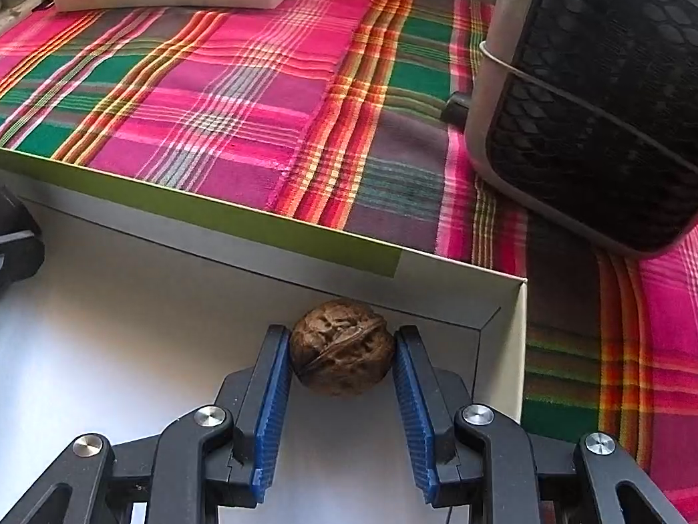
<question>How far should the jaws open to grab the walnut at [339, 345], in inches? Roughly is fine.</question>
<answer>Maybe 1 in.</answer>
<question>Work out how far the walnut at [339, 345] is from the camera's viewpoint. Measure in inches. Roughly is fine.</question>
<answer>Its depth is about 4 in.</answer>
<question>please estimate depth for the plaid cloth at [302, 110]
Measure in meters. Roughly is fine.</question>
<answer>About 0.20 m from the camera.</answer>
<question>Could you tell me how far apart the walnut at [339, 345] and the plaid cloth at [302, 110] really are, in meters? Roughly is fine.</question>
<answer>Around 0.14 m, point to point.</answer>
